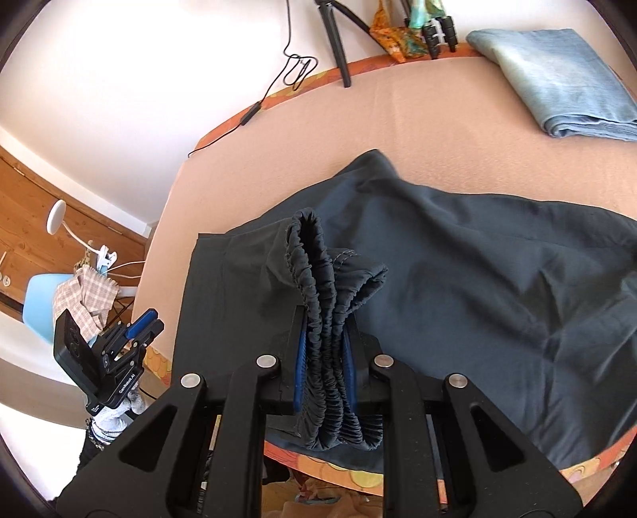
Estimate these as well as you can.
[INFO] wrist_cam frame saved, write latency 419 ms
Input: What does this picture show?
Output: It shows a black gripper pinching the gathered part of a dark garment on a peach-coloured table, with folded denim lying nearby.
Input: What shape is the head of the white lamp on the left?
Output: It looks round and flat, like a disc.
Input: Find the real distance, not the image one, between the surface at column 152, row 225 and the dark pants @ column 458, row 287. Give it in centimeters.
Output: 189.4 centimeters
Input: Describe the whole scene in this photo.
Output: A black gripper with blue pads is holding a bunched-up part of a dark garment on a table with a peach-coloured top and a patterned orange border. Folded light blue denim lies at the upper right, and a black cable and black stand legs are near the far edge. On the left are a second gripper held by a gloved hand, a light blue chair with a checked cloth on it, and a white lamp.
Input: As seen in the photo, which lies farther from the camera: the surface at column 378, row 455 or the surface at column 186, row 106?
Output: the surface at column 186, row 106
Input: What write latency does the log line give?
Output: 419 ms
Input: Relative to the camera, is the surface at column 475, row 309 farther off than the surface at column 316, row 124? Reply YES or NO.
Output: NO
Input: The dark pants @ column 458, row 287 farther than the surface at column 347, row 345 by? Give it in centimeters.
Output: 7.7 centimeters
